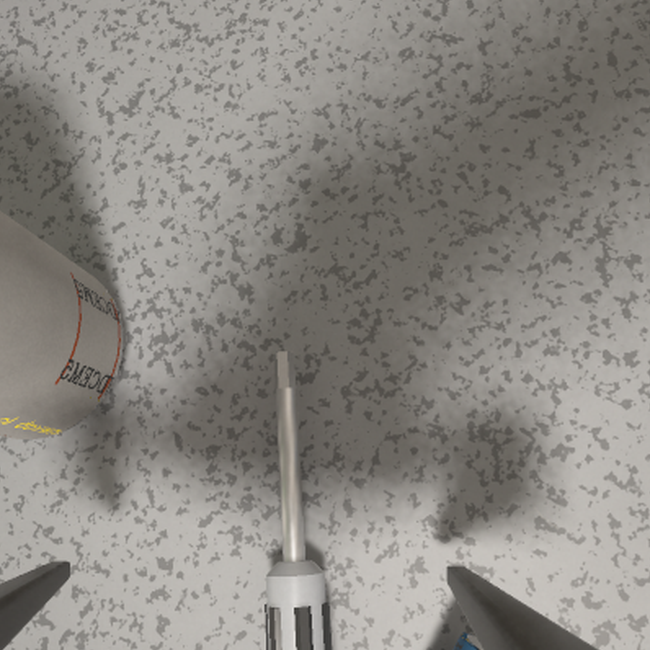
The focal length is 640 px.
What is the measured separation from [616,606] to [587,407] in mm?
48

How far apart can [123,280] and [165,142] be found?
4.6 centimetres

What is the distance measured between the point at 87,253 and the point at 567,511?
0.506 feet

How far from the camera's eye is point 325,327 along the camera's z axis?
178 millimetres

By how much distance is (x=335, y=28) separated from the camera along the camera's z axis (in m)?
0.204

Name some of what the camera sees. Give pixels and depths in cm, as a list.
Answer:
- screwdriver [296,608]: 14.4 cm

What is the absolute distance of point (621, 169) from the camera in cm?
17.8

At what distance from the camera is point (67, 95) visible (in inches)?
8.39

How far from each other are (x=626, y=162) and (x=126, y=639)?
185mm

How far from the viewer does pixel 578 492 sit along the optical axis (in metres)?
0.156

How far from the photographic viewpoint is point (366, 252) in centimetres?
18.2

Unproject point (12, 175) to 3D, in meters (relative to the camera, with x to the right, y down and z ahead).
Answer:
(-0.101, -0.048, 0.208)

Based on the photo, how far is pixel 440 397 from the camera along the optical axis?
168 millimetres

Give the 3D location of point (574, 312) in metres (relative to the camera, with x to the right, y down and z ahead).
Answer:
(0.065, -0.003, 0.169)

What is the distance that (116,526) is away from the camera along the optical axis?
17.1 cm
